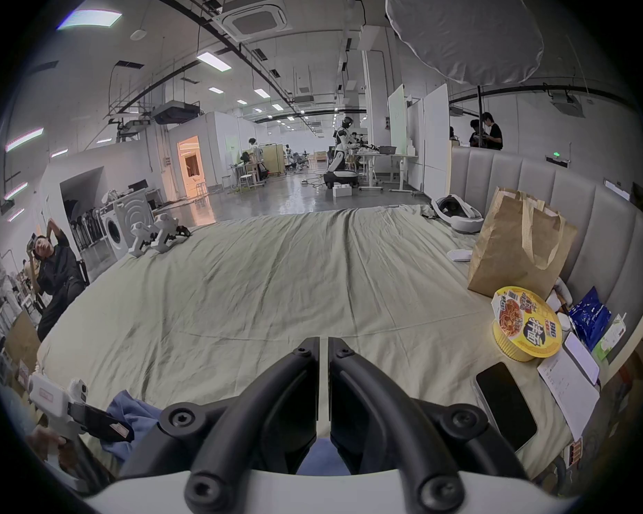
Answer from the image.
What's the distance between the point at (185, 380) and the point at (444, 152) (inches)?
Close to 123.5 inches.

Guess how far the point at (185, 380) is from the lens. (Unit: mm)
The depth is 247 millimeters.

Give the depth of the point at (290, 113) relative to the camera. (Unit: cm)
Maybe 580.8 centimeters.

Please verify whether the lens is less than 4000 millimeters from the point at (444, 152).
yes

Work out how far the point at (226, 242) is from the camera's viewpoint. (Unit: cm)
75.5 centimeters, roughly.

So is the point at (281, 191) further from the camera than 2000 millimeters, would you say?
yes

